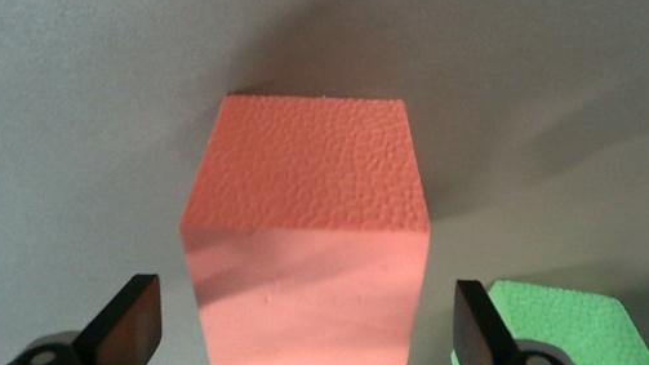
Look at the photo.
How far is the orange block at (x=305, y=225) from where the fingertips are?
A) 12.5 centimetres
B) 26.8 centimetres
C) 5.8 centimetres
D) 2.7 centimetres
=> C
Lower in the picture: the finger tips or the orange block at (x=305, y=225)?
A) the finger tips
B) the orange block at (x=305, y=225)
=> A
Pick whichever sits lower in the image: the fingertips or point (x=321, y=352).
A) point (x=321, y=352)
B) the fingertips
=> A
